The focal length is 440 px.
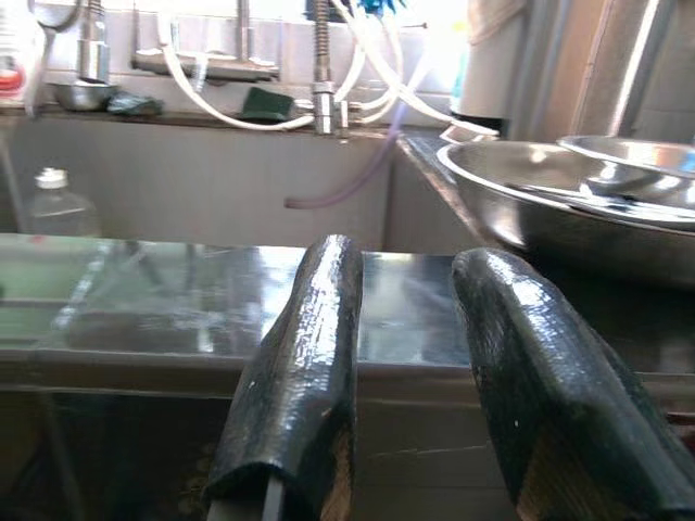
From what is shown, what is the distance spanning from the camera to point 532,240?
19.2cm

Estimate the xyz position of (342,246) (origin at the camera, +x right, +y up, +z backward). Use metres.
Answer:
(-0.001, 0.001, -0.097)

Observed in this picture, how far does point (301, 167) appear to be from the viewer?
57.7cm

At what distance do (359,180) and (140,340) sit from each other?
18.66 inches

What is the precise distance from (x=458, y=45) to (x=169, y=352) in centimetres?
55.2

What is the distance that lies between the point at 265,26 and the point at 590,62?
1.258 feet

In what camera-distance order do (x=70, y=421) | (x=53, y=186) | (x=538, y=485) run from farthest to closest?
(x=53, y=186), (x=70, y=421), (x=538, y=485)

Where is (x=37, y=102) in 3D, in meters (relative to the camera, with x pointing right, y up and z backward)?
(-0.392, 0.188, -0.552)

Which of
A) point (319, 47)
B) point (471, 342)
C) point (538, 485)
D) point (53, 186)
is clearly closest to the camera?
point (538, 485)

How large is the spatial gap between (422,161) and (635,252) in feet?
0.85

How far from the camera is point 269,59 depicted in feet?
1.85

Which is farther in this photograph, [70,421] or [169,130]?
[169,130]

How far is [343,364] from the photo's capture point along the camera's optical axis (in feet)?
0.20

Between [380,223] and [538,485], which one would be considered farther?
[380,223]

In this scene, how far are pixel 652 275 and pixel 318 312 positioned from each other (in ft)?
0.53

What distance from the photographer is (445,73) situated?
56.3 cm

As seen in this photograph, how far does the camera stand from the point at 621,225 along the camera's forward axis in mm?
162

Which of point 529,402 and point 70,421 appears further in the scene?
point 70,421

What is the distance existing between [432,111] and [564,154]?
0.29 metres

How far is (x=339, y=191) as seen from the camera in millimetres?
589

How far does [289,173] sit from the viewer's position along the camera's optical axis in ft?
1.90

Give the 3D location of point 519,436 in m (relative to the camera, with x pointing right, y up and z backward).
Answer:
(0.025, -0.027, -0.064)

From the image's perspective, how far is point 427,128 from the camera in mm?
555
